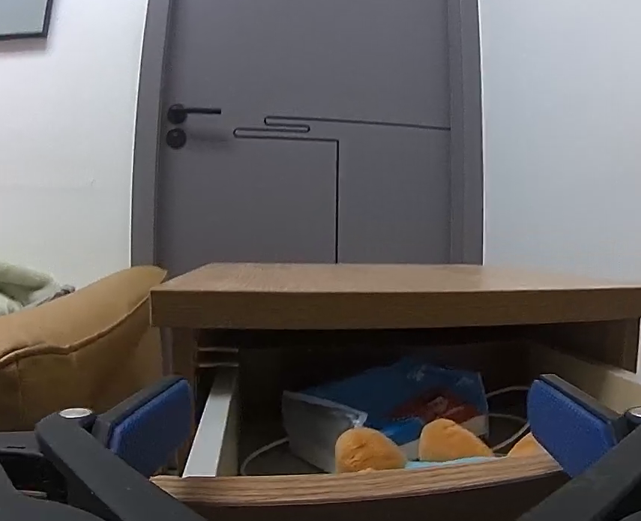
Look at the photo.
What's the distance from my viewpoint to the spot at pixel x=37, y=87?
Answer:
Estimated at 1247 mm.
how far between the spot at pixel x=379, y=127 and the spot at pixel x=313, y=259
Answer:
roughly 398 mm
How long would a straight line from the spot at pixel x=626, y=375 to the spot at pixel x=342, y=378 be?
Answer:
approx 220 mm
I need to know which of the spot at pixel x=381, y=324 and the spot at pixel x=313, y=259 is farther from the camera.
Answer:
Probably the spot at pixel x=313, y=259.
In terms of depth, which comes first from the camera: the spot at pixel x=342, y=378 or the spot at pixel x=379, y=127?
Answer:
The spot at pixel x=342, y=378 is the nearer one.
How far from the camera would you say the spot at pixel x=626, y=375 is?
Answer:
Maybe 378 mm.
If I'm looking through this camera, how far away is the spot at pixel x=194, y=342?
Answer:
Roughly 392 mm.
